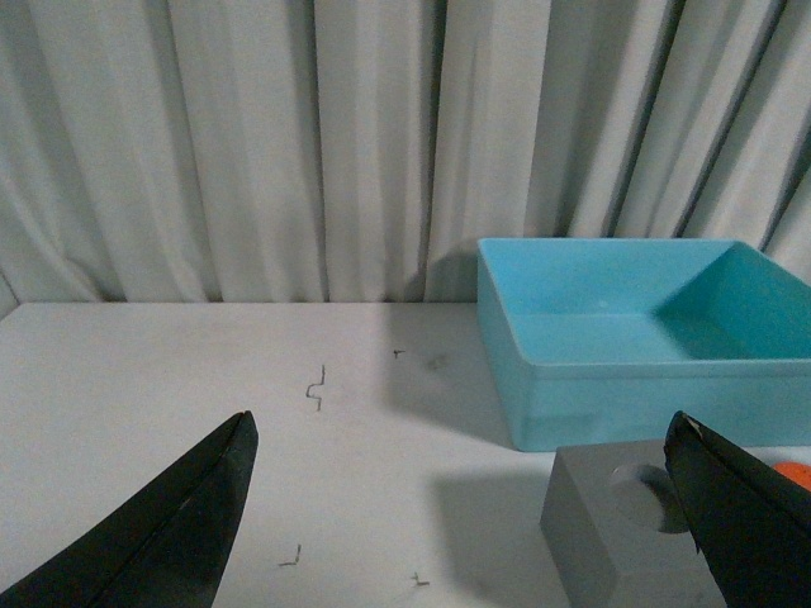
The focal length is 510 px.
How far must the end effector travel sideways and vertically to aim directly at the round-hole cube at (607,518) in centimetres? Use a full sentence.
Pointing the fingers straight at the round-hole cube at (607,518) calls for a shift of 10.5 cm to the right and 17.3 cm down.

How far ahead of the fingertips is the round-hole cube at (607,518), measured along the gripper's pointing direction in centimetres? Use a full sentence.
For the fingertips to be even with the round-hole cube at (607,518), the arm must advance 10.9 cm.

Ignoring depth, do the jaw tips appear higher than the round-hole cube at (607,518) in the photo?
Yes.

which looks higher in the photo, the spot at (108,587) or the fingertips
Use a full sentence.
In the photo, the fingertips appear higher than the spot at (108,587).

